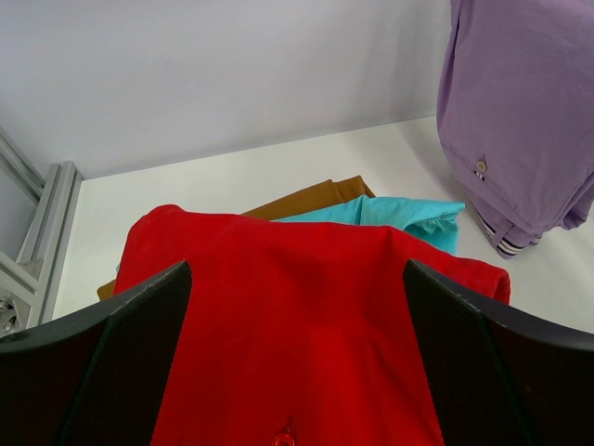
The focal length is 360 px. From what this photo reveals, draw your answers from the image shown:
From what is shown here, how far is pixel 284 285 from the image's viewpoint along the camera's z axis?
0.773 feet

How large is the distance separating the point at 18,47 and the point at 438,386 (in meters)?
0.67

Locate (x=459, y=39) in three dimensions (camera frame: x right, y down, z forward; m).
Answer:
(0.193, -0.225, 0.434)

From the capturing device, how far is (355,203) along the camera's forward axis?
0.918 ft

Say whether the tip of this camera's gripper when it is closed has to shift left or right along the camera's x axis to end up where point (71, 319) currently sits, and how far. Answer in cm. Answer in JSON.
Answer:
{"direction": "left", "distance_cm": 5.5}

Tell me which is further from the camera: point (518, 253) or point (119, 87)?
point (119, 87)

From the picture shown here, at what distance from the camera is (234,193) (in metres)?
0.62

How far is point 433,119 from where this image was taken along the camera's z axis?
0.72 metres

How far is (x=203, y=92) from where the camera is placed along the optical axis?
0.61 m

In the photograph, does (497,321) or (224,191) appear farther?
(224,191)

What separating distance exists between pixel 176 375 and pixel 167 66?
19.88 inches

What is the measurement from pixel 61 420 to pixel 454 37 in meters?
0.52

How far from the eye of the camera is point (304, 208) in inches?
12.18

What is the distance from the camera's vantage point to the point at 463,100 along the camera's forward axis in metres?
0.46

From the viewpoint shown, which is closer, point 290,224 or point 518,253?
point 290,224

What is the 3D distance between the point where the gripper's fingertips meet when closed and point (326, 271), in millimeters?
84

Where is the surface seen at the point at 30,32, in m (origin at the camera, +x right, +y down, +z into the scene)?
(-0.377, -0.269, 0.502)

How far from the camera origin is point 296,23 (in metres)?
0.56

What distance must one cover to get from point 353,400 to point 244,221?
0.453 ft

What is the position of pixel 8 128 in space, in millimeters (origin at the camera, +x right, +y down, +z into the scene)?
(-483, -161, 595)

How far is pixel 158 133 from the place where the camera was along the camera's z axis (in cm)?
65.3

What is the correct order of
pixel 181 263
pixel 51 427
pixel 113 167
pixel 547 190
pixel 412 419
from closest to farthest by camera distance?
pixel 51 427 < pixel 181 263 < pixel 412 419 < pixel 547 190 < pixel 113 167

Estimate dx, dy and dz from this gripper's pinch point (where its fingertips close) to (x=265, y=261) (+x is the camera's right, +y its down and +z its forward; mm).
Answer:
(-21, 6, 89)

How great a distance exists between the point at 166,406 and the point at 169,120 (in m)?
0.53

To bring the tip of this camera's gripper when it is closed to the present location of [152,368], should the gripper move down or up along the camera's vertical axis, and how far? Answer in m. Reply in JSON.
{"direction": "down", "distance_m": 0.026}

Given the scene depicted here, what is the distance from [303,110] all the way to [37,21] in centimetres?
41.5

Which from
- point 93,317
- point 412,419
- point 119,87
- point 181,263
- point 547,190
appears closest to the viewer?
point 93,317
